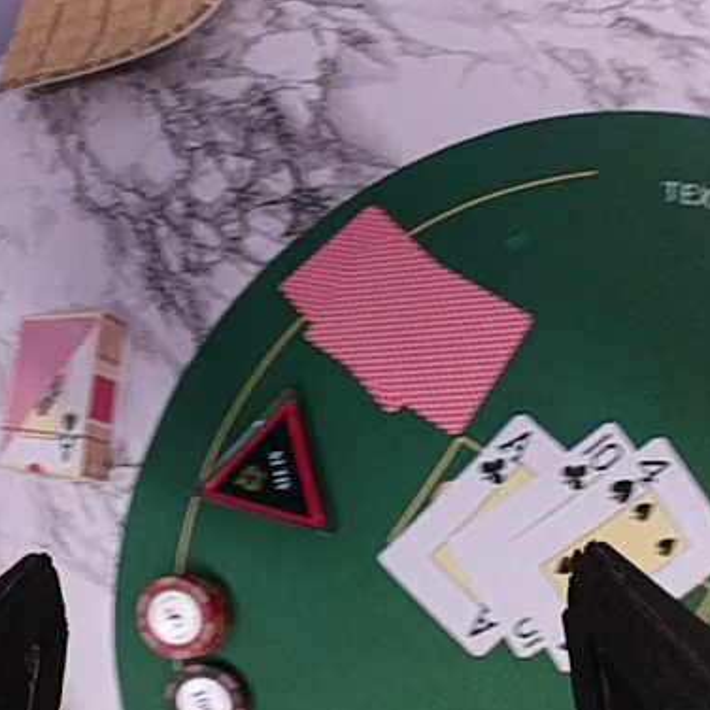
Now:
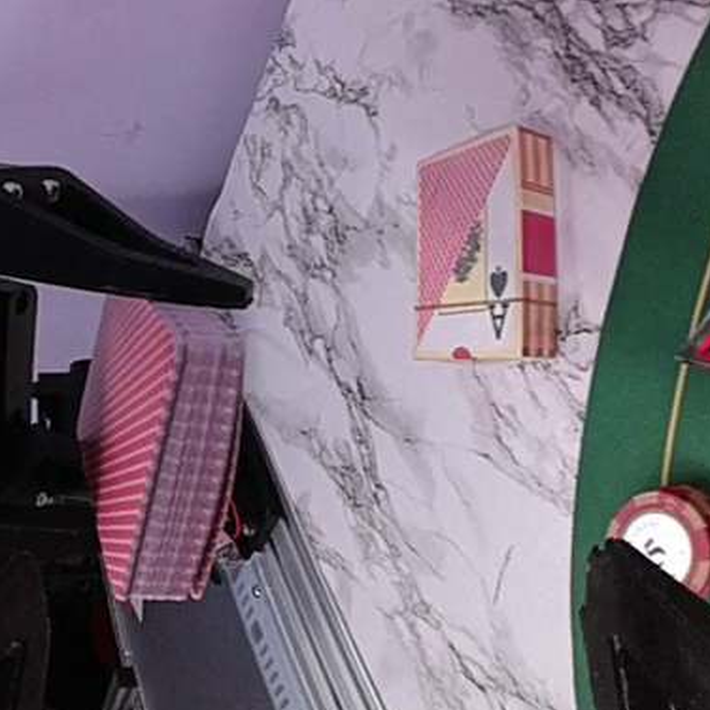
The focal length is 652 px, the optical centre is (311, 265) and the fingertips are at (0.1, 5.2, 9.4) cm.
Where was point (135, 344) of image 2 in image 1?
out of view
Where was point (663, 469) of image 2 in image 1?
[180, 563]
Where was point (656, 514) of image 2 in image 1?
[173, 592]
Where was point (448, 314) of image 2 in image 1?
[26, 437]
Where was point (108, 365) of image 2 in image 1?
out of view
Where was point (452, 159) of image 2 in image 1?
[49, 322]
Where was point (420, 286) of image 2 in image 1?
[7, 411]
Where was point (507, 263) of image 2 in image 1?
[78, 408]
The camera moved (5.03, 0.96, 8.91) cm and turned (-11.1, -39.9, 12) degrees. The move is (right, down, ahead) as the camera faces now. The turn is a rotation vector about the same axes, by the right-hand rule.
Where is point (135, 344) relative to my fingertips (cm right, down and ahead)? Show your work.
Match in image 1: out of view, so can't triangulate
Depth: about 14.5 cm
Right of the camera = (x - centre x) * depth / focal length = (135 - 311) * 14.5 / 652 = -3.9 cm
Down from the camera = (y - centre y) * depth / focal length = (344 - 265) * 14.5 / 652 = 1.8 cm
Offset = (right, down, depth) - fingertips = (-3.9, 1.8, 14.5) - (0.1, 5.2, 9.4) = (-4.0, -3.4, 5.1) cm
Is that point where the fingertips would close? no
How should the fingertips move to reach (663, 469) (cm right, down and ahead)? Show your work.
Match in image 1: (180, 563)
Lens distortion: too large to triangulate
Depth: about 18.5 cm
Right of the camera: about 11.5 cm
Down from the camera: about 6.7 cm
Offset = (right, down, depth) - fingertips = (11.5, 6.7, 18.5) - (0.1, 5.2, 9.4) = (11.4, 1.5, 9.1) cm
Is that point where the fingertips would close? no
